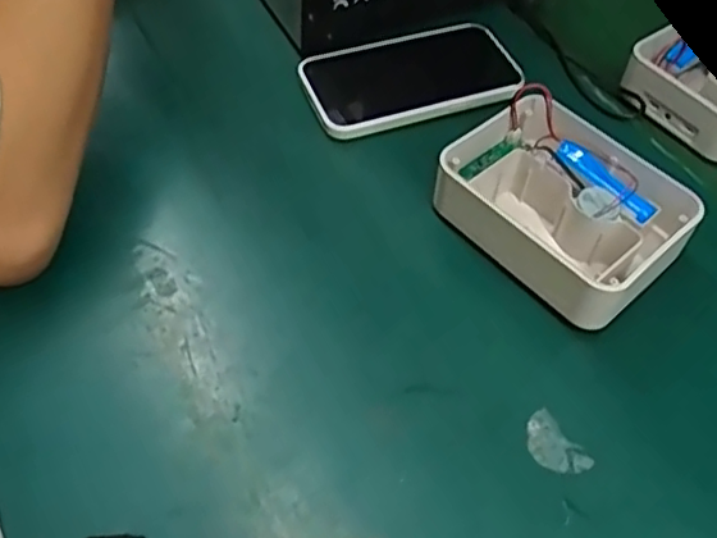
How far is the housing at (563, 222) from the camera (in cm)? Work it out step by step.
Edges: (469, 130), (655, 281)
Actual size ~ 14.0 cm
Size in the image = sqrt((655 - 469)**2 + (281 - 130)**2) = 240 px
Focal length ~ 760 px
Depth = focal length * actual size / size in the image = 760 * 14.0 / 240 = 44.3 cm
